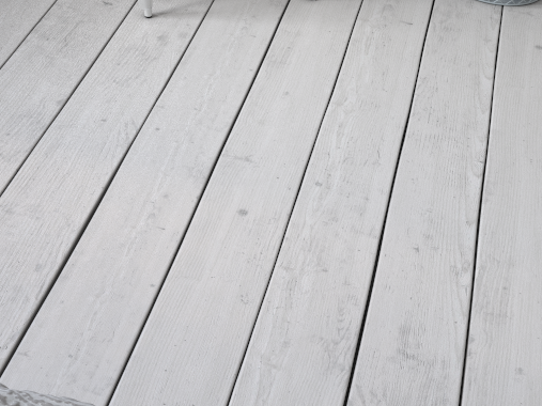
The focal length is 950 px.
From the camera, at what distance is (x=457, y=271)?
5.59 ft

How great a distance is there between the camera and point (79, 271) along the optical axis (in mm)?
1629

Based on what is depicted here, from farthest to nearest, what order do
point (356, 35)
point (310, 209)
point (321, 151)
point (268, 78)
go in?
point (356, 35)
point (268, 78)
point (321, 151)
point (310, 209)

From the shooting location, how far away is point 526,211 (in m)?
1.84

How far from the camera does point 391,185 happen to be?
190cm

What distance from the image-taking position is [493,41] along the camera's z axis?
2.28 metres

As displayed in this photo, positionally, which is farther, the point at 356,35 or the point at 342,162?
the point at 356,35

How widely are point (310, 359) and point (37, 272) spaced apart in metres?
0.48

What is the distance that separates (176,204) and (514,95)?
84 centimetres

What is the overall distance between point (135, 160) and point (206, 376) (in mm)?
526

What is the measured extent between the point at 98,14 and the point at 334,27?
1.83 ft

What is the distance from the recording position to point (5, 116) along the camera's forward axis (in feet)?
6.26

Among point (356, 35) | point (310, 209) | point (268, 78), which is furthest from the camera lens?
point (356, 35)

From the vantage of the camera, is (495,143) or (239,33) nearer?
(495,143)

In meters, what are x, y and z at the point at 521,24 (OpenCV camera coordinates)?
(0.62, -0.45, 2.34)

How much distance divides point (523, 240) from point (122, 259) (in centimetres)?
74

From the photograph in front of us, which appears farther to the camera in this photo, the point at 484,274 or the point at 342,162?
the point at 342,162

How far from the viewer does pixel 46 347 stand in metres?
1.51

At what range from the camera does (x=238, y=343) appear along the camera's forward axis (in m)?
1.55

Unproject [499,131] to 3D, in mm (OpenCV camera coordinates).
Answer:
(488, -152, 2014)

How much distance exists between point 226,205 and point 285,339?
1.07 ft

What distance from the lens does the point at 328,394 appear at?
1.49 m

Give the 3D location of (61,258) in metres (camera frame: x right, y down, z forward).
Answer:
(-0.36, 0.09, 1.65)
